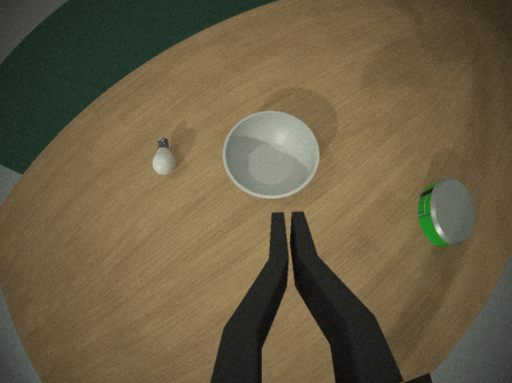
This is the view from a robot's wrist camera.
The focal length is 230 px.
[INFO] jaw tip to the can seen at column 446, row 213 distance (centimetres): 22.0
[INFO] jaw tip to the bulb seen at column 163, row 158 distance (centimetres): 18.3
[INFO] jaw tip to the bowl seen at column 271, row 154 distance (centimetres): 15.8
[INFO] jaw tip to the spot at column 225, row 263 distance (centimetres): 14.1
